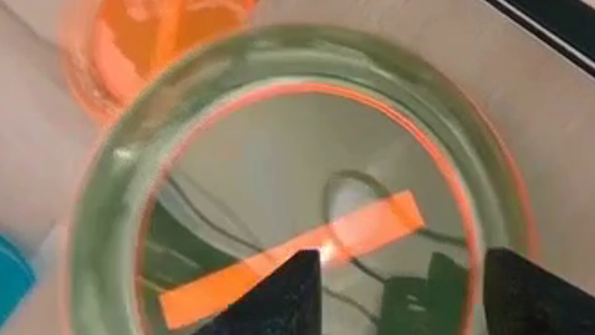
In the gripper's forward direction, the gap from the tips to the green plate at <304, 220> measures 81mm.
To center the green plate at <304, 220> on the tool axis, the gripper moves 27mm to the left and 28mm down.
